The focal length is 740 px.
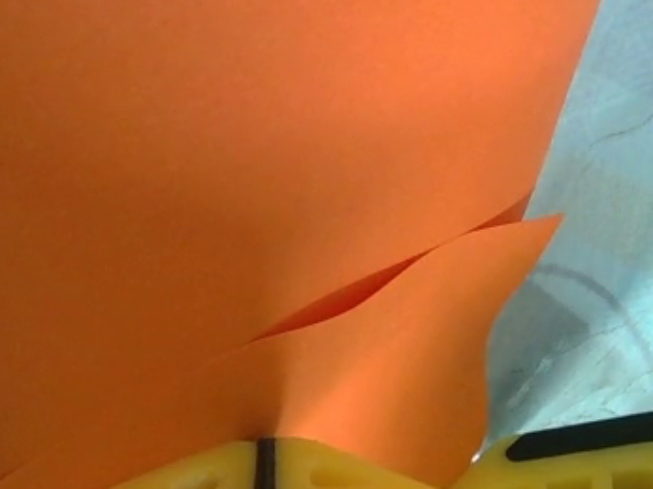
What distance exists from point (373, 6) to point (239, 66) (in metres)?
0.01

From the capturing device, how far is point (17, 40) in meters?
0.05

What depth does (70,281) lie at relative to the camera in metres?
0.06

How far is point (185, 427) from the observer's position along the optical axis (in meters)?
0.08

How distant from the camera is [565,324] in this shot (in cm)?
15.8

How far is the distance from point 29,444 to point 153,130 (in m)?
0.03

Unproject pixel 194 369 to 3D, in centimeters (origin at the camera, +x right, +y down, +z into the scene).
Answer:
(-1.4, 1.3, 7.6)

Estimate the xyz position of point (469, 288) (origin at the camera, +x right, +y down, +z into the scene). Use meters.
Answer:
(0.021, 0.006, 0.111)

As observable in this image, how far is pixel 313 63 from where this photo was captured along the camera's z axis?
0.07 metres

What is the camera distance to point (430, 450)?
12.9 centimetres

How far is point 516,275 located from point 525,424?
0.220ft

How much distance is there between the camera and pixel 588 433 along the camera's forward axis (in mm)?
138

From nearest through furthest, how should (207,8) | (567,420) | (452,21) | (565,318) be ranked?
(207,8) → (452,21) → (565,318) → (567,420)

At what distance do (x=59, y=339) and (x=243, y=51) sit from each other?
2.9cm

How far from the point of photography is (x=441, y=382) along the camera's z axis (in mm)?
120

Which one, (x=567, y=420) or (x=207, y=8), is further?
(x=567, y=420)

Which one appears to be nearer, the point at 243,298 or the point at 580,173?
the point at 243,298

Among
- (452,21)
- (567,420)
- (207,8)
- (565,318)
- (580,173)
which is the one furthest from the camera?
(567,420)

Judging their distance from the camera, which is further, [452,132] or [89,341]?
[452,132]

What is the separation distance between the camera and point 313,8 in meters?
0.06

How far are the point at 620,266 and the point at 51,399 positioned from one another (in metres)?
0.13

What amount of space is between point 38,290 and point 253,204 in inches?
0.83

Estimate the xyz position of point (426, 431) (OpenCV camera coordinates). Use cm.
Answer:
(1.6, 3.0, 12.5)
